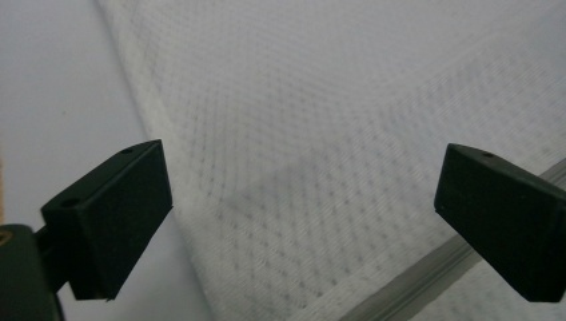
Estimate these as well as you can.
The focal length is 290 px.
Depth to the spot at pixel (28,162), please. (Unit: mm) 153
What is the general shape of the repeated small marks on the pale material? Small dots
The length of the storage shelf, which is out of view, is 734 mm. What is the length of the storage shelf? The length of the storage shelf is 734 mm.
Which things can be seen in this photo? Black gripper jaws, patterned pale material, a grey strip, a plain pale surface
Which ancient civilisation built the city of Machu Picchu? The Inca civilisation
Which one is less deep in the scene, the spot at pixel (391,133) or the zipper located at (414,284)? zipper located at (414,284)
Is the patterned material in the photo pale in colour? Yes, the patterned material is pale in colour.
